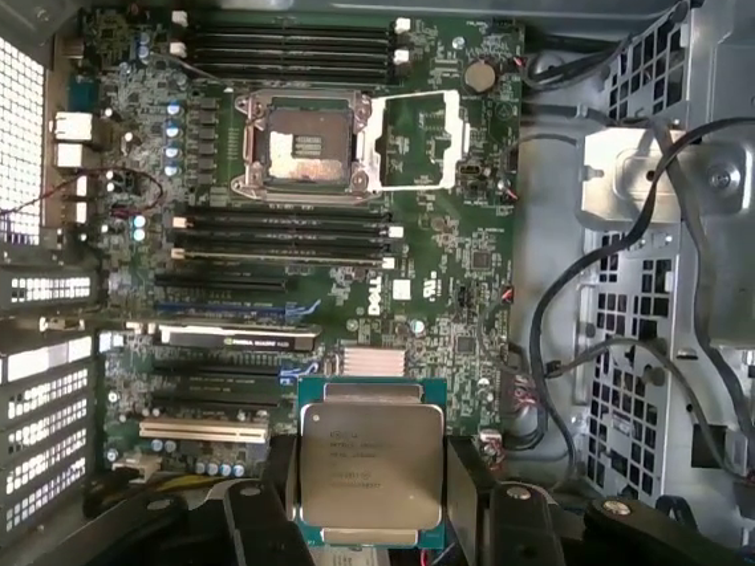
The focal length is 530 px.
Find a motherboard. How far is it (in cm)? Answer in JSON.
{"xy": [301, 220], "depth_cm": 36.0}
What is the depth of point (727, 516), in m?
0.281
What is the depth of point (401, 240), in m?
0.346
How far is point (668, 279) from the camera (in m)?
0.286
